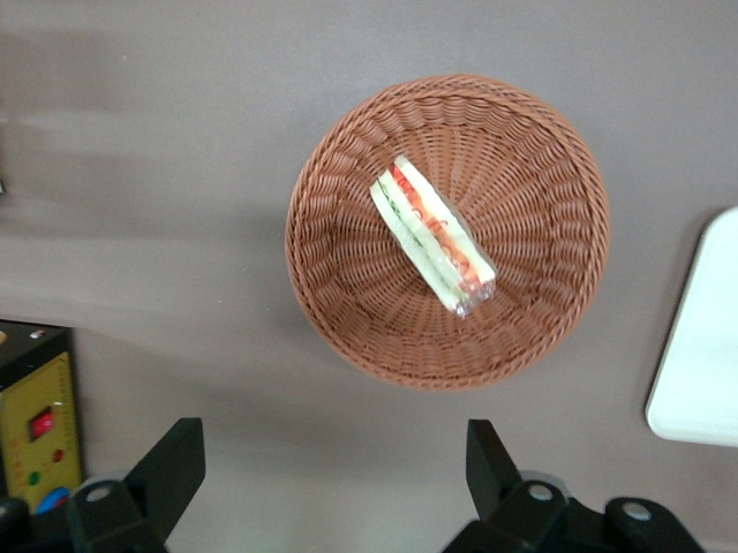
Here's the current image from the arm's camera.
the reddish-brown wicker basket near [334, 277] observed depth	46.3 cm
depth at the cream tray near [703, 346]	48.5 cm
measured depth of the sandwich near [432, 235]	36.5 cm
